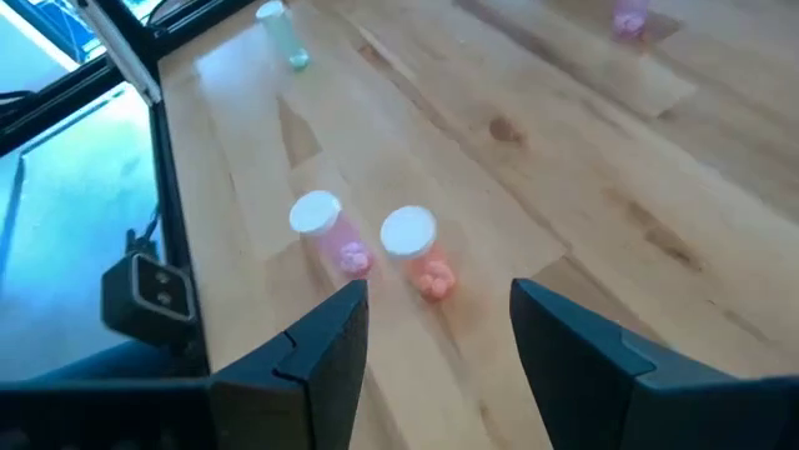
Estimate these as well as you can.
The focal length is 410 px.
- How far back from the lens is the white cap seen at column 408, row 224?
a) 0.37 m
b) 0.19 m
- b
- width of the white cap seen at column 408, row 224?
a) 0.03 m
b) 0.05 m
- a
